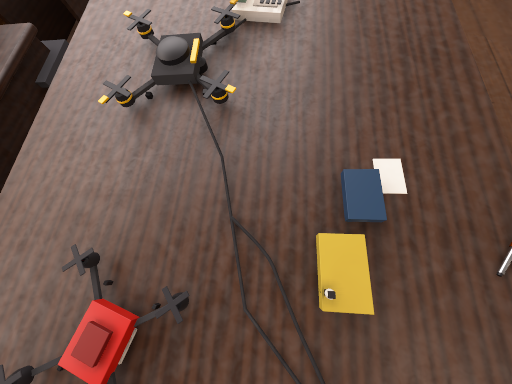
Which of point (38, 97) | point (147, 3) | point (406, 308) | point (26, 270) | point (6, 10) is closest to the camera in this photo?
point (406, 308)

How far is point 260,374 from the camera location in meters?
0.630

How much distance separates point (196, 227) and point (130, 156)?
454mm

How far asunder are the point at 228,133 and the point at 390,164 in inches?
25.69

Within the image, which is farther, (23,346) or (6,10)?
(6,10)

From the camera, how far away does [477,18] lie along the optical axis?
2013 mm

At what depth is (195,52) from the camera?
96.3 cm

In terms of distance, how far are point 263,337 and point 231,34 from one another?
1368 mm

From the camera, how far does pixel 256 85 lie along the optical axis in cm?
99.4

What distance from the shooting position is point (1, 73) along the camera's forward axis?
53.49 inches

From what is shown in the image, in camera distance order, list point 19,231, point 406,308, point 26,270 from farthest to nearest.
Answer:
1. point 19,231
2. point 26,270
3. point 406,308

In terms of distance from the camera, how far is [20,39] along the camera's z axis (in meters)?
1.457

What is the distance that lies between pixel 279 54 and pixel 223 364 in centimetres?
127.8

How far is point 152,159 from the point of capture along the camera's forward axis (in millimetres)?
914

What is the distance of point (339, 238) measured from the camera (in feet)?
2.176

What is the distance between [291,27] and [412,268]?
1211mm

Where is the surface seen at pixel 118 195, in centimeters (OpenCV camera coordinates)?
(-56.2, 1.4, 87.2)

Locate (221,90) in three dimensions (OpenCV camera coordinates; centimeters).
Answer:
(-14.3, -42.2, 88.7)

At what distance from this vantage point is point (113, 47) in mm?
1180

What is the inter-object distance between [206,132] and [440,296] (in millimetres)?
1011

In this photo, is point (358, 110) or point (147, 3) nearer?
point (358, 110)

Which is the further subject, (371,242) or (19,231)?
(19,231)

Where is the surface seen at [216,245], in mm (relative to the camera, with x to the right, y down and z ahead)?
(-142, 192, 767)
